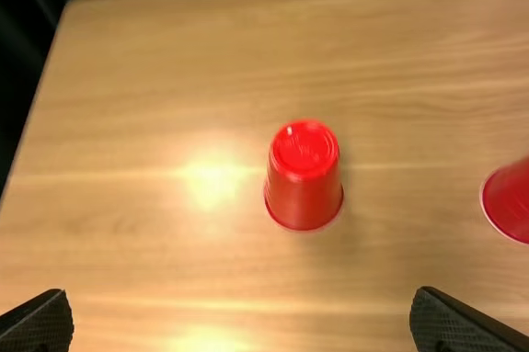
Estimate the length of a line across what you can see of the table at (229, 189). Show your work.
True size ≈ 60.6 cm
Endpoints: (6, 189), (478, 189)
Size in pixels = 478 − 6 = 472 px
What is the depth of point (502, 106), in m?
0.44
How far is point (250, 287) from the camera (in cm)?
40.1
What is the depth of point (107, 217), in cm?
46.1
